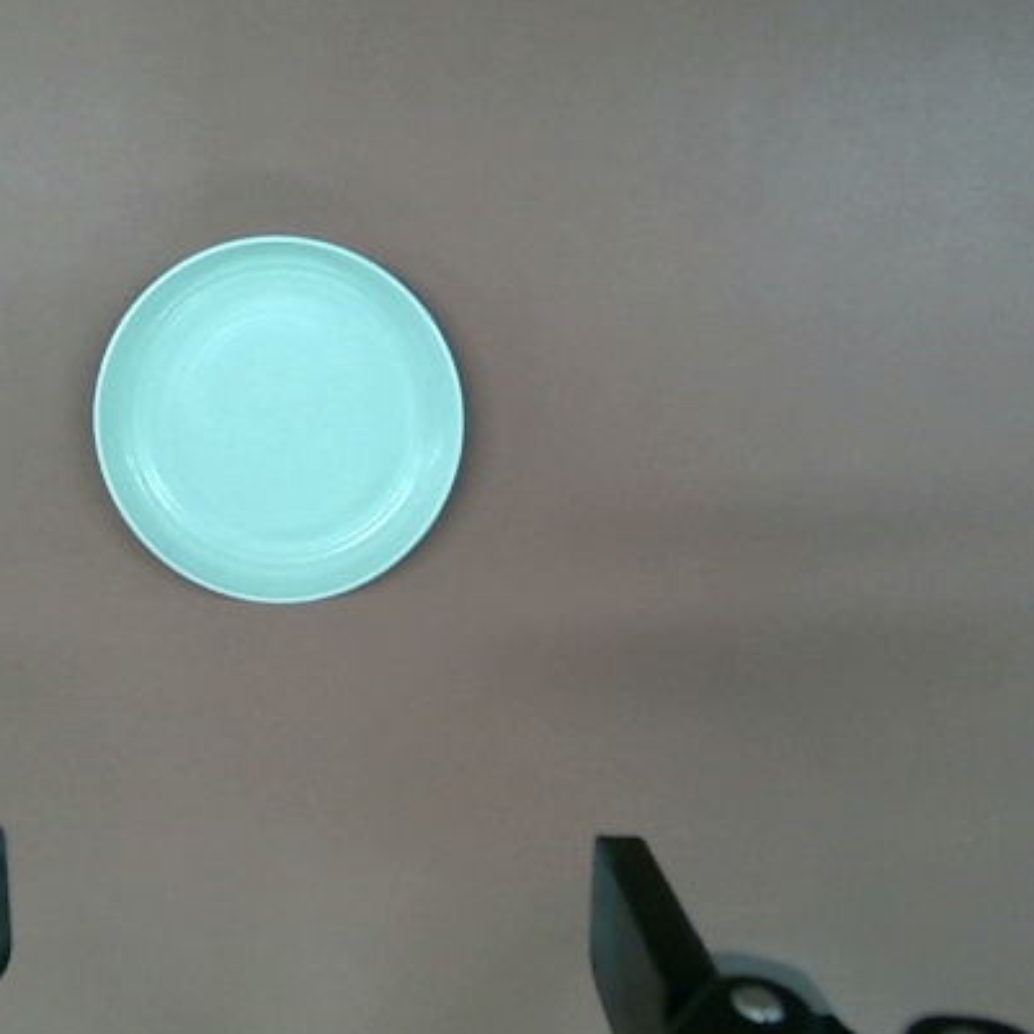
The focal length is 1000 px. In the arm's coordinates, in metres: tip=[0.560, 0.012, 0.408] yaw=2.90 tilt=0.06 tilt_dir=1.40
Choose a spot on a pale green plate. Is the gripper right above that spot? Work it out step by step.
Pale green plate: pixel (279, 419)
Where the gripper would land: (345, 477)
Offset right in the image ≈ -0.036 m
Offset up in the image ≈ 0.033 m
Image right, in the arm's axes = (cos(yaw), sin(yaw)) = (cos(2.90), sin(2.90)) = (-0.971, 0.239)
Image up, in the arm's axes = (-sin(yaw), cos(yaw)) = (-0.239, -0.971)
Move = offset right × image right + offset up × image up = -0.036 × (-0.971, 0.239) + 0.033 × (-0.239, -0.971) = (0.027, -0.041) m
New position = tip + move = (0.560, 0.012) + (0.027, -0.041) = (0.587, -0.029) m
Distance to move = √(0.027² + (-0.041)²) = 0.049 m
Lined up (within 0.02 m)? 0.049 ≥ 0.02, so no
